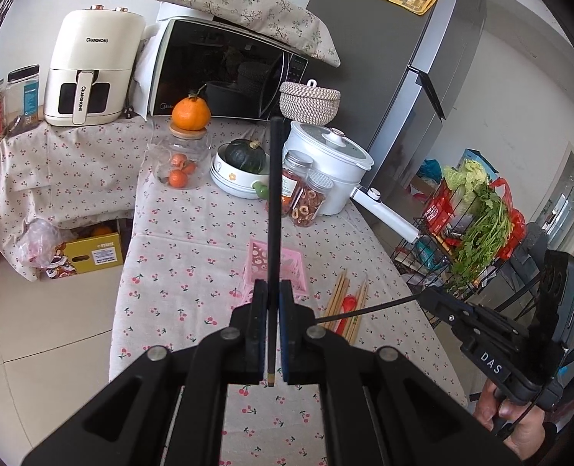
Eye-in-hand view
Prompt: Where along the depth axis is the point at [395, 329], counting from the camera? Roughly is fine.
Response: That's 41 cm.

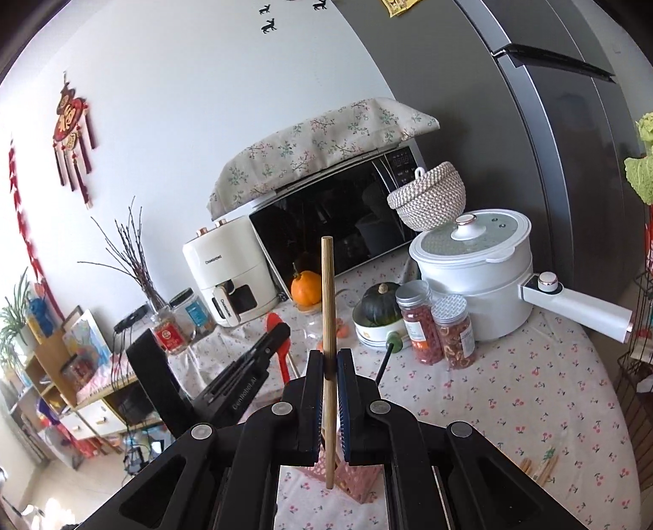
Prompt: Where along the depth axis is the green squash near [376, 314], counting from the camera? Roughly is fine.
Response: That's 50 cm.

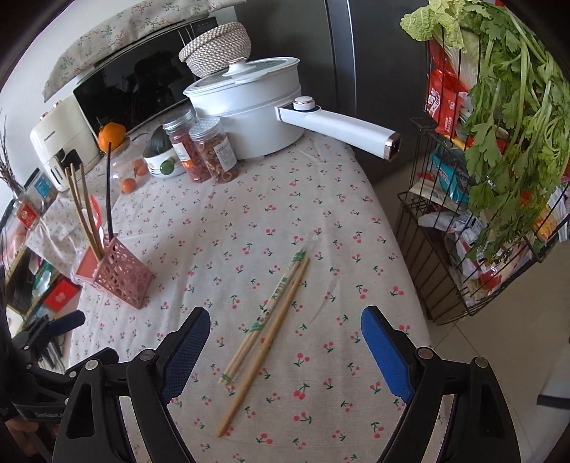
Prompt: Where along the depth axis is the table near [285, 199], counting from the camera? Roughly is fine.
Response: That's 34 cm.

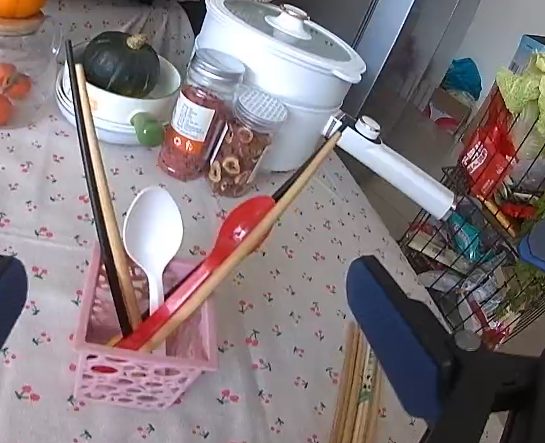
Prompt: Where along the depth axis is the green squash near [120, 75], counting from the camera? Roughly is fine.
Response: That's 39 cm.

